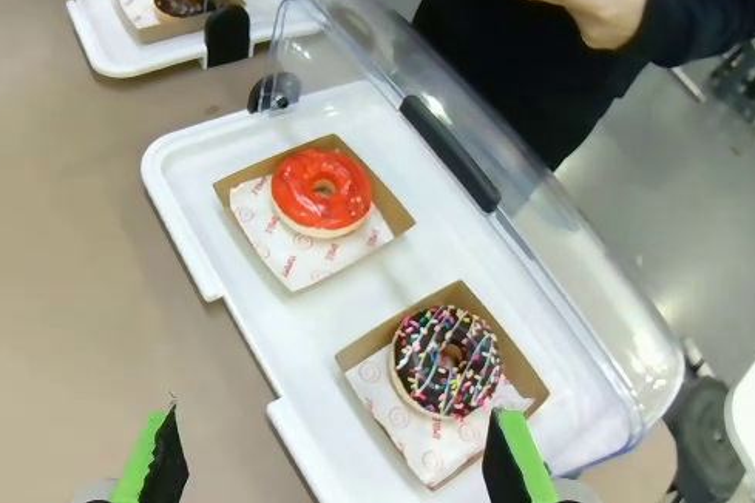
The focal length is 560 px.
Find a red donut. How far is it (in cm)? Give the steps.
Position in the image: (323, 193)
Edges: (272, 194), (371, 194)
Size in pixels = 371 - 272 = 99 px
True size ≈ 9.0 cm
Distance = focal length * true size / size in pixels = 560 * 9.0 / 99 = 50.9 cm
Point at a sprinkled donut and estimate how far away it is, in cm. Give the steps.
Position in the image: (446, 364)
Edges: (398, 328), (491, 393)
Size in pixels = sqrt((491 - 398)^2 + (393 - 328)^2) = 113 px
True size ≈ 9.3 cm
Distance = focal length * true size / size in pixels = 560 * 9.3 / 113 = 46.1 cm
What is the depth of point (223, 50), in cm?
60.3
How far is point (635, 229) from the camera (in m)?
1.933
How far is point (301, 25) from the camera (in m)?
0.443
